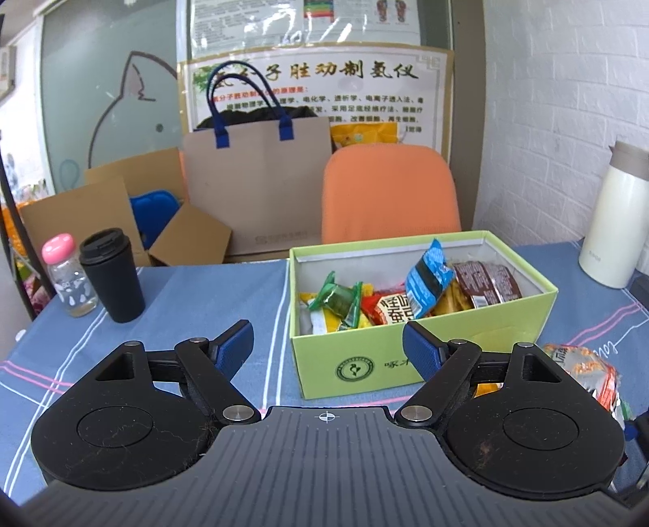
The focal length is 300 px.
Out of point (120, 367) and point (362, 126), which is closer in?
=> Point (120, 367)
Report the depth value at point (168, 131).
=> Approximately 96.7 centimeters
distance point (168, 131) and point (228, 149)
=> Approximately 44.3 centimeters
If you measured from the camera, would point (336, 370) or point (554, 270) be closer?
=> Point (336, 370)
Less than 100 centimeters from the camera: is that where point (228, 149) is? Return a boolean.
=> True
how far away is point (401, 281) from the camera in this shot
=> Approximately 40.8 centimeters
